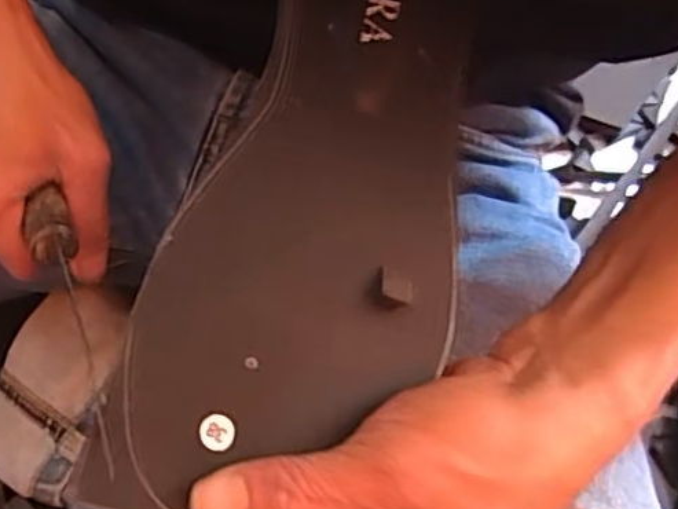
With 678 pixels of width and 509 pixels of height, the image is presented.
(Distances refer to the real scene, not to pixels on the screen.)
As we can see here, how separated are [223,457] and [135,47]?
232 mm

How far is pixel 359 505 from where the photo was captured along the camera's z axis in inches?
8.97

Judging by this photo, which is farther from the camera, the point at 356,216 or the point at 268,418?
the point at 356,216

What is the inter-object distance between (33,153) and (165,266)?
0.089m

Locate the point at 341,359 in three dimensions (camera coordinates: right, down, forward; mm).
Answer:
(0, 35, 264)

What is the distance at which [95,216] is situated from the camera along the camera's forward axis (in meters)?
0.318

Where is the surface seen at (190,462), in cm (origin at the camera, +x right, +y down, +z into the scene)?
(-4.7, 6.4, 24.1)

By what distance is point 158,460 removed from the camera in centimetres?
23.8

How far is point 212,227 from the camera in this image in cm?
26.3

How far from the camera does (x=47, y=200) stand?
0.300 m

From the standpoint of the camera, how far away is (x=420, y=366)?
267 millimetres

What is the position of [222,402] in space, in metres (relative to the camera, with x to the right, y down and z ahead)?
(-0.038, 0.047, 0.248)

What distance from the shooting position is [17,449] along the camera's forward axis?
40.1 cm

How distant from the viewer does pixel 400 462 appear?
0.755 ft

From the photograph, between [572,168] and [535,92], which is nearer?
[535,92]

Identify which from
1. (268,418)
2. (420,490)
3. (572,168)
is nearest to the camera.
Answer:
(420,490)

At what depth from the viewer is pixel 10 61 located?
0.981 ft

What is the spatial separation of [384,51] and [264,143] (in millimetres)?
61

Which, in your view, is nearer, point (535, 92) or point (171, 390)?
point (171, 390)

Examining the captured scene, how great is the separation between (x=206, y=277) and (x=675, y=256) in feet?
0.525

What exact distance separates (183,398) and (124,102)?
0.209 metres

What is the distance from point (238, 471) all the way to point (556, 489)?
9.1 cm

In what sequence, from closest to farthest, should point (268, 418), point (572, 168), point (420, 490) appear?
point (420, 490) < point (268, 418) < point (572, 168)
